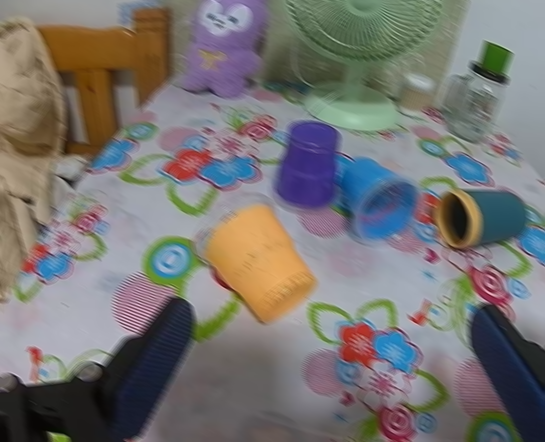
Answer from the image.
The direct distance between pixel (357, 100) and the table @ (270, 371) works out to 0.471 meters.
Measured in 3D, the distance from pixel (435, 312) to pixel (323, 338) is 0.108 meters.
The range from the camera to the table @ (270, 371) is 0.236 meters.
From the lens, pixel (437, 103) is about 0.634 meters away.
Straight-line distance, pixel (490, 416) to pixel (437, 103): 0.629 meters.
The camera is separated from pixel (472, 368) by 0.232 meters.
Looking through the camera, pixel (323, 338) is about 0.259 meters away.
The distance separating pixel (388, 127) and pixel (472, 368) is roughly 0.414 meters.
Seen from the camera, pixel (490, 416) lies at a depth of 0.198 meters.
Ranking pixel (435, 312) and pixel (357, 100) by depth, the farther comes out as pixel (357, 100).
